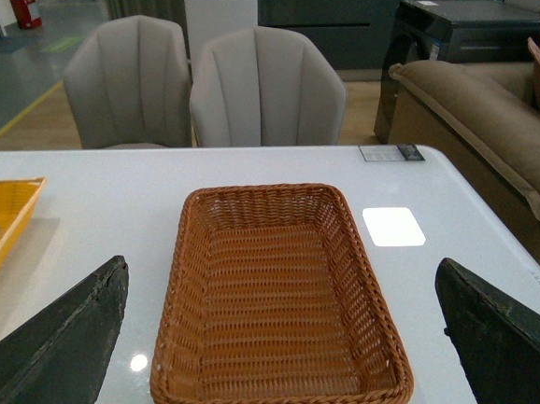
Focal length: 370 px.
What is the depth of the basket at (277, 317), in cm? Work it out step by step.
True span ≈ 24.5 cm
Opposite edges: (166, 293), (381, 293)
Span in the image = 381 - 166 = 215 px
Distance = focal length × true span / span in the image = 370 × 24.5 / 215 = 42.2 cm
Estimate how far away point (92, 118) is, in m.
1.405
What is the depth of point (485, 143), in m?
1.081
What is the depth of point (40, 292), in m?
0.517
